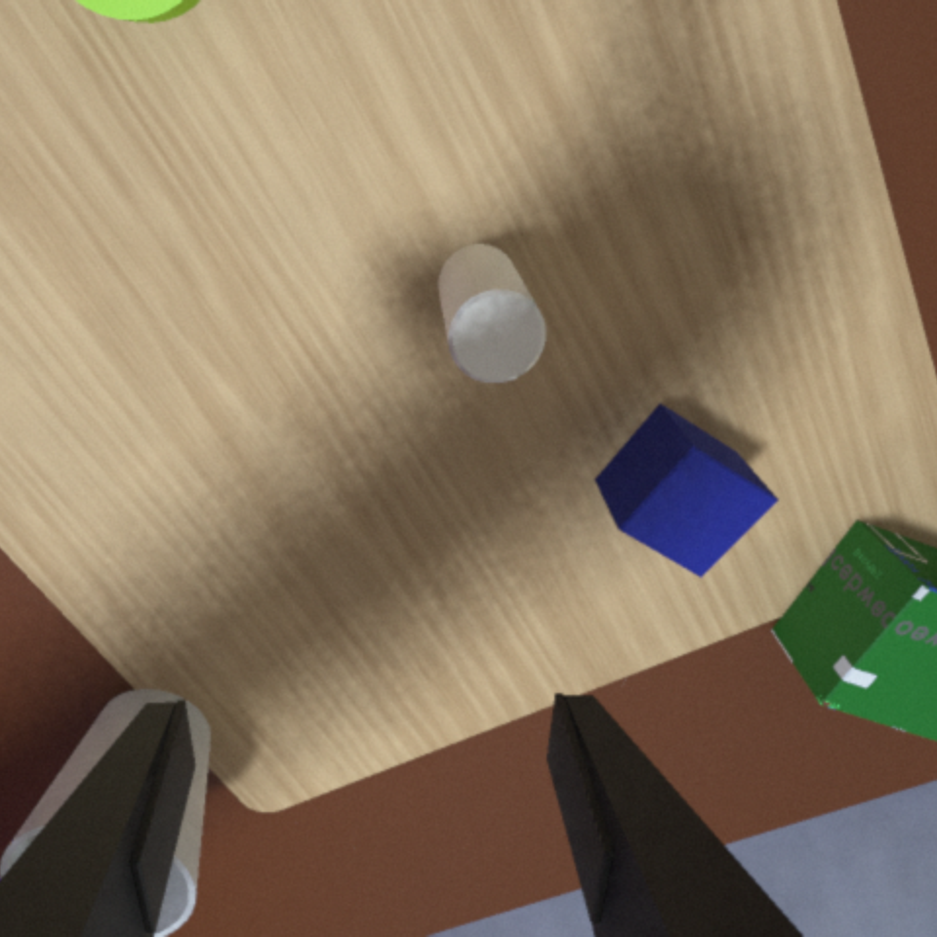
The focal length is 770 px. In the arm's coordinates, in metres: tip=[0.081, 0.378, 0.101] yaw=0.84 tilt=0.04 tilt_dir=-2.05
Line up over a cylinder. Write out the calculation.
Cylinder: at (488, 315)
Spot straight below the gripper: (387, 346)
Offset right in the picture ~ 0.032 m
Offset up in the picture ~ 0.034 m
Picture right, in the arm's axes = (cos(yaw), sin(yaw)) = (cos(0.84), sin(0.84)) = (0.667, 0.745)
Picture up, in the arm's axes = (-sin(yaw), cos(yaw)) = (-0.745, 0.667)
Move = offset right * picture right + offset up * picture up = 0.032 * (0.667, 0.745) + 0.034 * (-0.745, 0.667) = (-0.004, 0.047) m
New position = tip + move = (0.081, 0.378) + (-0.004, 0.047) = (0.077, 0.425) m
Distance to move = sqrt((-0.004)**2 + 0.047**2) = 0.047 m
Already lined up (within 0.02 m)? 0.047 >= 0.02, so no
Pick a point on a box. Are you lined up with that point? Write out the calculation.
Box: at (902, 639)
Spot straight below the gripper: (387, 346)
Offset right in the picture ~ 0.207 m
Offset up in the picture ~ -0.104 m
Picture right, in the arm's axes = (cos(yaw), sin(yaw)) = (cos(0.84), sin(0.84)) = (0.667, 0.745)
Picture up, in the arm's axes = (-sin(yaw), cos(yaw)) = (-0.745, 0.667)
Move = offset right * picture right + offset up * picture up = 0.207 * (0.667, 0.745) + (-0.104) * (-0.745, 0.667) = (0.216, 0.085) m
New position = tip + move = (0.081, 0.378) + (0.216, 0.085) = (0.297, 0.463) m
Distance to move = sqrt(0.216**2 + 0.085**2) = 0.232 m
Lined up (within 0.02 m)? 0.232 >= 0.02, so no
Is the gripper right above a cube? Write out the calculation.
Cube: at (682, 492)
Spot straight below the gripper: (387, 346)
Offset right in the picture ~ 0.112 m
Offset up in the picture ~ -0.042 m
Picture right, in the arm's axes = (cos(yaw), sin(yaw)) = (cos(0.84), sin(0.84)) = (0.667, 0.745)
Picture up, in the arm's axes = (-sin(yaw), cos(yaw)) = (-0.745, 0.667)
Move = offset right * picture right + offset up * picture up = 0.112 * (0.667, 0.745) + (-0.042) * (-0.745, 0.667) = (0.106, 0.055) m
New position = tip + move = (0.081, 0.378) + (0.106, 0.055) = (0.187, 0.433) m
Distance to move = sqrt(0.106**2 + 0.055**2) = 0.119 m
Lined up (within 0.02 m)? 0.119 >= 0.02, so no
